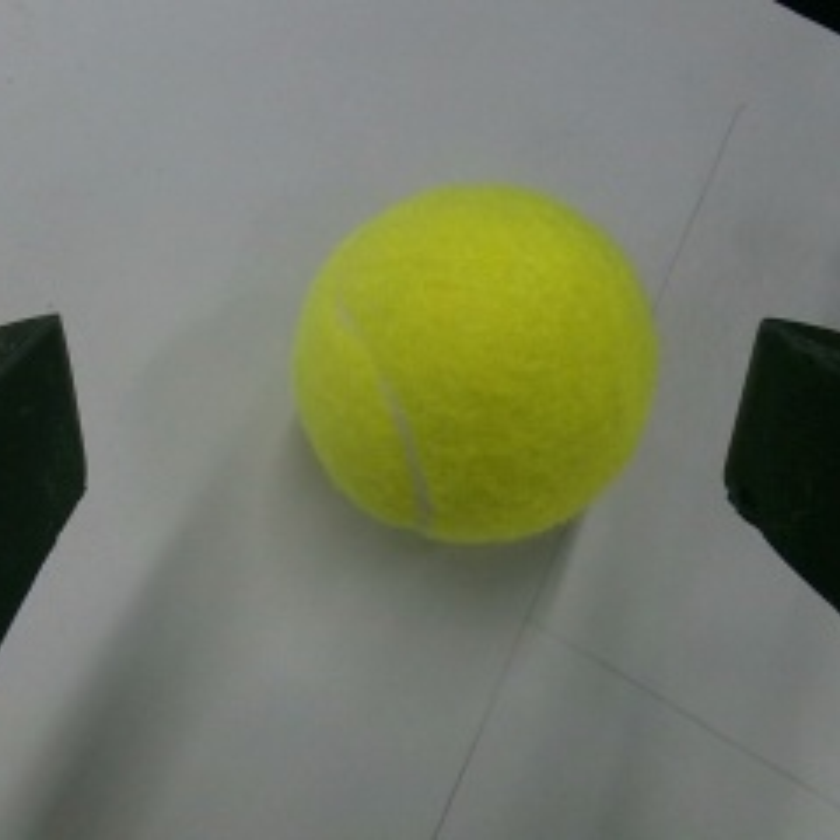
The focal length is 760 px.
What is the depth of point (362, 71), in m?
0.218
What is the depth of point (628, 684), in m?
0.162
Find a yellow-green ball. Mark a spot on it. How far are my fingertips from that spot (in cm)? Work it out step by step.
Where the fingertips would meet: pixel (389, 386), depth ≈ 10.8 cm
Yellow-green ball: pixel (477, 365), depth ≈ 11.4 cm
Forward = object depth − fingertip depth = 11.4 − 10.8 = 0.6 cm
Right of the fingertips ≈ 1.4 cm
Down from the fingertips ≈ -0.4 cm
Straight-line distance = √(forward² + right² + down²) = √(0.6² + 1.4² + (-0.4)²) = 1.6 cm
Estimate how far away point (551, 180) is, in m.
0.217
